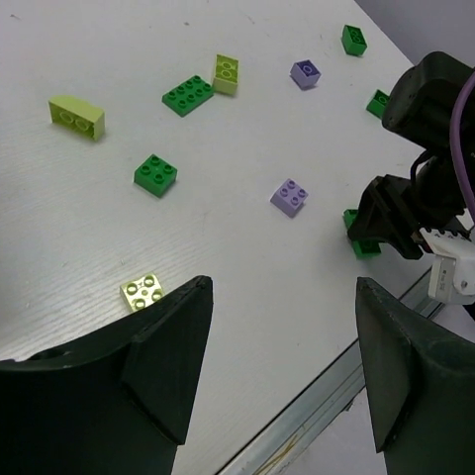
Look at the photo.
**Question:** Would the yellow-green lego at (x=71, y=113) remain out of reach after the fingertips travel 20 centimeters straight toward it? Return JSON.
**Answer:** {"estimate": true}

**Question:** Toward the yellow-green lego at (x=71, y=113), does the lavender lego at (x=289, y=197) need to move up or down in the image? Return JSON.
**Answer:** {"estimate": "up"}

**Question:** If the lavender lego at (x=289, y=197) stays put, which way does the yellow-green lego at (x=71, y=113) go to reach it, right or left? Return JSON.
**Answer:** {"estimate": "right"}

